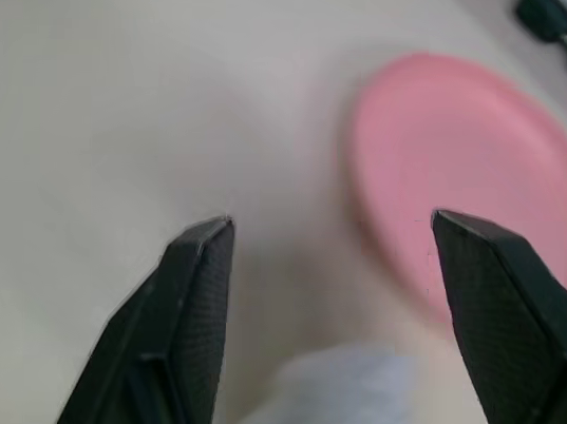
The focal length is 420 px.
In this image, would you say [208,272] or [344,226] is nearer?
[208,272]

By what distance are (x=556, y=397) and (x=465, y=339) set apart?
0.025 meters

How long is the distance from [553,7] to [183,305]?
1.561 feet

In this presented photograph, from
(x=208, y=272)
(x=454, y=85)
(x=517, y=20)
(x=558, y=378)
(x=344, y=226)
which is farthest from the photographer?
(x=517, y=20)

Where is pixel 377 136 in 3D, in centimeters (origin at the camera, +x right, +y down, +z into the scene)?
(5.5, -4.4, 24.3)

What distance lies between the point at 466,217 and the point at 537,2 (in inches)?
16.30

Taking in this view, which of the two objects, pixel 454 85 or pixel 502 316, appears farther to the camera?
pixel 454 85

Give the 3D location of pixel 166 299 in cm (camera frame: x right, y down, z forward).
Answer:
(-1.8, 1.4, 6.6)

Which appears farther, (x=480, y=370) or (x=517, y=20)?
(x=517, y=20)

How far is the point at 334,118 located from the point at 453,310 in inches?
6.57

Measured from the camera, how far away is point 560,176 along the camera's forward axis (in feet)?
1.018

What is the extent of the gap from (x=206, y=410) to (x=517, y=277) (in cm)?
5.8

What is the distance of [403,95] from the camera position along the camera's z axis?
26.7 cm

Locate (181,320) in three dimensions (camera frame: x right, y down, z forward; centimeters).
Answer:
(-1.6, 1.7, 6.4)

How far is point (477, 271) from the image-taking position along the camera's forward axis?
0.255ft

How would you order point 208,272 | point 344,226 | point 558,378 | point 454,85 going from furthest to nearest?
point 454,85 > point 344,226 > point 208,272 > point 558,378

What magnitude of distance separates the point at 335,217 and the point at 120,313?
0.152 m

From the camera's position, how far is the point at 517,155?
0.305 metres

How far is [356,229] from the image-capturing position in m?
0.209

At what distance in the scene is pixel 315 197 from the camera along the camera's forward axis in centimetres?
21.0

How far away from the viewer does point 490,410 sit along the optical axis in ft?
0.241

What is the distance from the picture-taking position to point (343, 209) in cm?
21.3

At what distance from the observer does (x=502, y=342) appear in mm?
68
